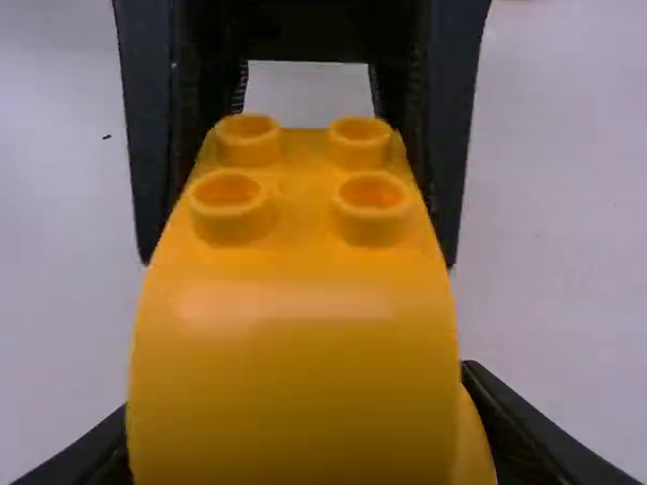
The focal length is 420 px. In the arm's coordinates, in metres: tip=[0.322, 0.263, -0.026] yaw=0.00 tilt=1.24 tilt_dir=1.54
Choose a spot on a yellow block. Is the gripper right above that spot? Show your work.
Yellow block: pixel (296, 352)
Going straight down, the gripper lands at: (330, 387)
Error right in the image ≈ -0.008 m
Error up in the image ≈ -0.021 m (measured in the arm's xy plane; from this camera angle, the point appears above the landing spot)
Image right, in the arm's axes = (cos(yaw), sin(yaw)) = (cos(0.00), sin(0.00)) = (1.000, 0.000)
Image up, in the arm's axes = (-sin(yaw), cos(yaw)) = (0.000, 1.000)
Move = error right × image right + error up × image up = -0.008 × (1.000, 0.000) + (-0.021) × (0.000, 1.000) = (-0.008, -0.021) m
Target = tip + move = (0.322, 0.263) + (-0.008, -0.021) = (0.314, 0.242) m
Distance to move = √((-0.008)² + (-0.021)²) = 0.022 m
Lined up (within 0.02 m)? 0.022 ≥ 0.02, so no
